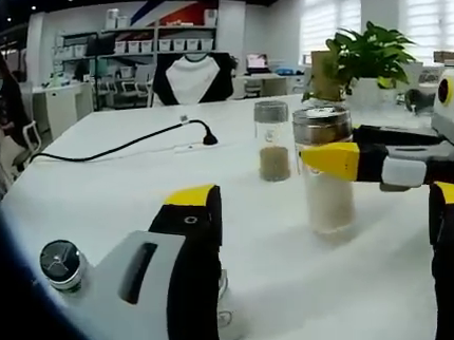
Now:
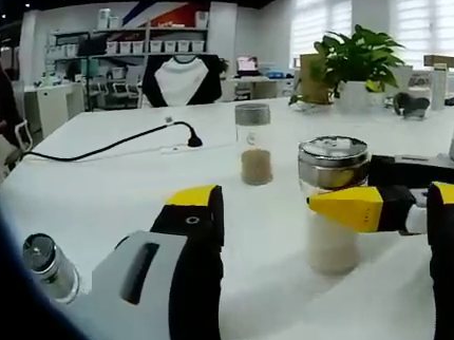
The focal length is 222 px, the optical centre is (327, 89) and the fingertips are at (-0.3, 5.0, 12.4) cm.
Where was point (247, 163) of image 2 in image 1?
[265, 159]
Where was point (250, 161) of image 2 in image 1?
[268, 157]
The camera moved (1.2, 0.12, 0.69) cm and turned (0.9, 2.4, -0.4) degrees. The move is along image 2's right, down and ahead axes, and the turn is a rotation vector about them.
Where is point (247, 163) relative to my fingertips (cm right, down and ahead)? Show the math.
In image 1: (265, 159)
Lens distortion: too large to triangulate
Depth by eye ≈ 30.6 cm
Right of the camera ≈ -11.9 cm
Down from the camera ≈ 11.0 cm
Offset = (right, down, depth) - fingertips = (-11.9, 11.0, 30.6) - (-0.3, 5.0, 12.4) = (-11.6, 6.0, 18.2) cm
Between the fingers? no
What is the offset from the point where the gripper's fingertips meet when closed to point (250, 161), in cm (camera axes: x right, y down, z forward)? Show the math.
In image 1: (268, 157)
Lens distortion: small
Without the rotation = (268, 157) rotated by (-0.9, -2.4, 0.4) degrees = (257, 161)
Disparity in x = 257 - 250 = 7 px, too small to triangulate
Depth by eye ≈ 30.5 cm
Right of the camera ≈ -11.3 cm
Down from the camera ≈ 10.6 cm
Offset = (right, down, depth) - fingertips = (-11.3, 10.6, 30.5) - (-0.3, 5.0, 12.4) = (-11.0, 5.6, 18.1) cm
Between the fingers? no
